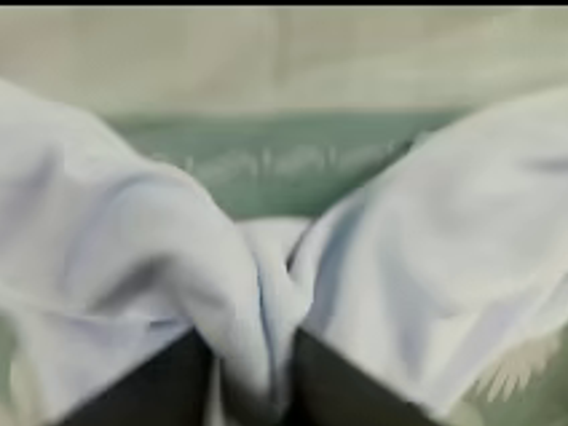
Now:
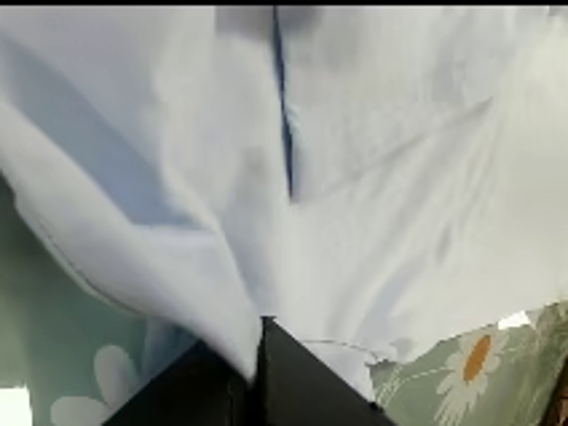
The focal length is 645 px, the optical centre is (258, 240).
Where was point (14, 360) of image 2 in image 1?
out of view
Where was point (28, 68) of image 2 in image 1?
out of view
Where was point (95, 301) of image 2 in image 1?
out of view
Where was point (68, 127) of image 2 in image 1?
out of view
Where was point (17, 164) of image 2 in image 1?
out of view
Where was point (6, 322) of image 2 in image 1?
out of view
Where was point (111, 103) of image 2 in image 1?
out of view
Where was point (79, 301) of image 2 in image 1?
out of view
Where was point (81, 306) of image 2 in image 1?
out of view
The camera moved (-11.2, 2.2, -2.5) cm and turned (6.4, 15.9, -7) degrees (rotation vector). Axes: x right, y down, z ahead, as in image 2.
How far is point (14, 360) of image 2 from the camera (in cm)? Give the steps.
In image 1: out of view, so can't triangulate
Estimated depth ≈ 17.9 cm
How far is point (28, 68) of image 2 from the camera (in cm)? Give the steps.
In image 1: out of view, so can't triangulate
Estimated depth ≈ 15.2 cm
